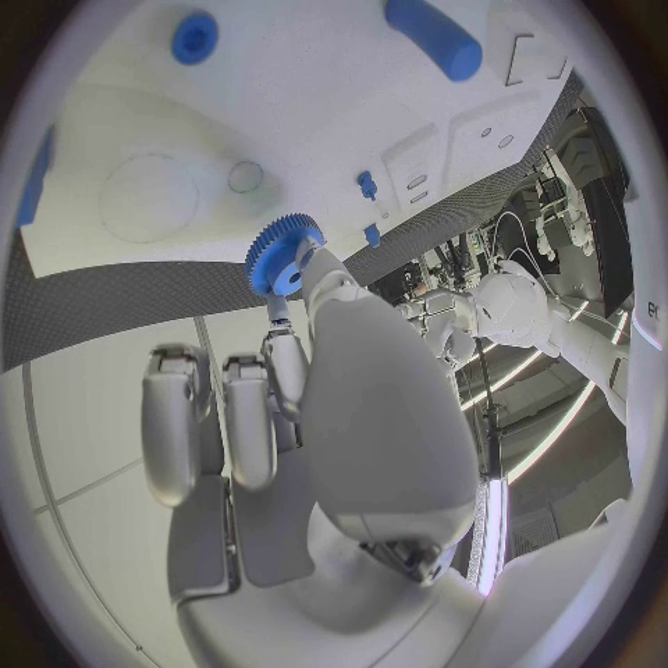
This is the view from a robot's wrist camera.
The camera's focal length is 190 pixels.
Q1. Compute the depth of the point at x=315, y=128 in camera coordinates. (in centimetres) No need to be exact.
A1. That's 9 cm.

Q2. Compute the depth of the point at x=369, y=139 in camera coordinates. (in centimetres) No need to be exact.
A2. That's 11 cm.

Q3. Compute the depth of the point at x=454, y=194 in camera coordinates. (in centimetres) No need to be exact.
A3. That's 24 cm.

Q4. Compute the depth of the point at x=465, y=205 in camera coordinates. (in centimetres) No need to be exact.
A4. That's 29 cm.

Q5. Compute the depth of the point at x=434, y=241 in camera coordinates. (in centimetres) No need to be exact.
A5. That's 49 cm.

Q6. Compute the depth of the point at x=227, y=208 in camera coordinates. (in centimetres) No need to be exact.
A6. That's 11 cm.

